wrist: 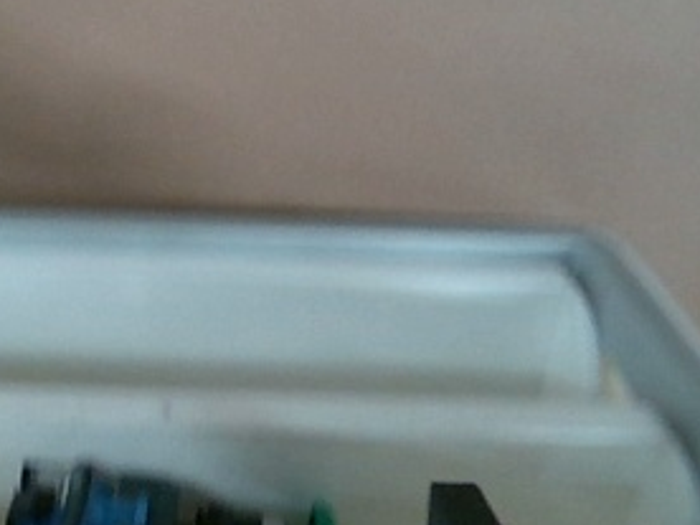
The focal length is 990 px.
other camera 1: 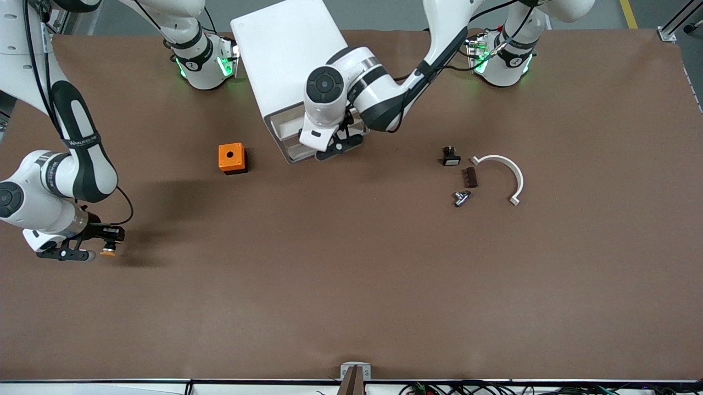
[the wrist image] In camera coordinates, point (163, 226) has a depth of 29.0 cm.
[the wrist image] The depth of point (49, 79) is 27.8 cm.
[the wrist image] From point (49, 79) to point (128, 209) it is 4.8 cm.
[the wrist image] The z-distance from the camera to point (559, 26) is 28.5 cm.
